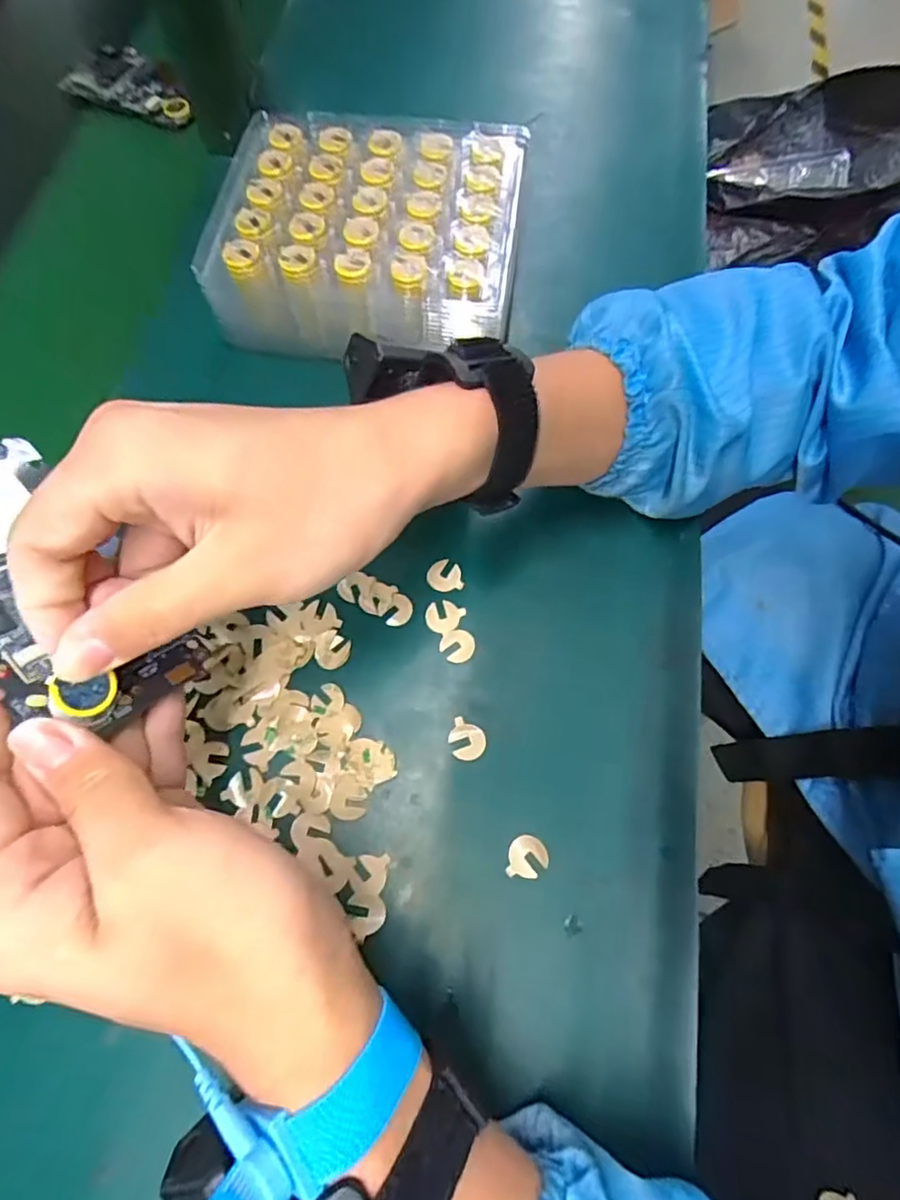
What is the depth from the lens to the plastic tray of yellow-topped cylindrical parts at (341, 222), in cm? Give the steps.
Opposite edges: (197, 245), (516, 243)
Real size across the view ~ 19.0 cm
Size in the image = sqrt((516 - 197)**2 + (245 - 243)**2) = 319 px
Focal length ~ 580 px
Distance from the camera = focal length * real size / size in the image = 580 * 19.0 / 319 = 34.5 cm
